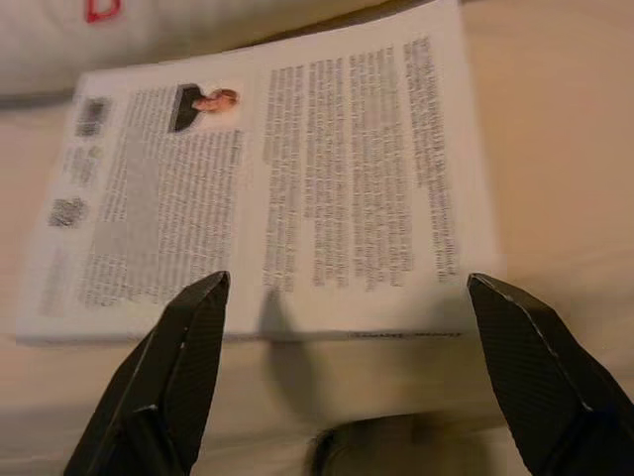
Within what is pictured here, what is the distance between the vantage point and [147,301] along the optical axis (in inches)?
6.12

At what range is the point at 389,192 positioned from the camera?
0.500ft

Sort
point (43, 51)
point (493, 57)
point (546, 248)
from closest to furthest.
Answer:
1. point (546, 248)
2. point (493, 57)
3. point (43, 51)

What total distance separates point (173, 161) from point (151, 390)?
133mm

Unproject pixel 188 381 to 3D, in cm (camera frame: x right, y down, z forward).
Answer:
(-2.5, 2.8, 7.7)

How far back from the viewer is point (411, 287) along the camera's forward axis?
13.7 centimetres

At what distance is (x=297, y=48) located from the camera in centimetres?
19.4

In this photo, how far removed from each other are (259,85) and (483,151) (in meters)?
0.105

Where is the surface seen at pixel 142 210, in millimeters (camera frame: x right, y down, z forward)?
(-76, -9, 173)

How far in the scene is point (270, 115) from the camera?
0.589 feet

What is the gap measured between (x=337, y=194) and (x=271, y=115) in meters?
0.051

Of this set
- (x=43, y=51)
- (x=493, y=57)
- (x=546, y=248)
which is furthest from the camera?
(x=43, y=51)

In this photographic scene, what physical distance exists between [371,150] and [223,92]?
0.270 feet

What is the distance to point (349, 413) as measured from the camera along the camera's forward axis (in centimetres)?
14.4

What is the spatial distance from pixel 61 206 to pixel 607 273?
22.3cm

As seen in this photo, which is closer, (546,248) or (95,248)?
(546,248)

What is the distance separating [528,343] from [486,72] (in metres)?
0.125

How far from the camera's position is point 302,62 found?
18.9cm

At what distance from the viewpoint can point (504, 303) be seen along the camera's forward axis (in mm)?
93

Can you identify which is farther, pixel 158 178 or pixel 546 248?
pixel 158 178

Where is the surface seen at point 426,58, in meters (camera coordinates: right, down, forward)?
(0.047, -0.075, 0.174)

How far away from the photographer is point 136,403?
0.215 ft

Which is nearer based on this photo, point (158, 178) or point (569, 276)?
point (569, 276)
